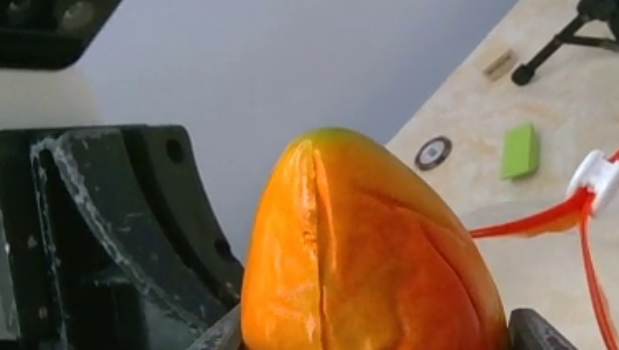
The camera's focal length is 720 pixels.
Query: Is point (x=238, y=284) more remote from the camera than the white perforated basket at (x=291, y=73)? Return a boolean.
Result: not visible
Query: Please tell me the depth of point (x=268, y=63) as seen from the camera.
Result: 0.736 m
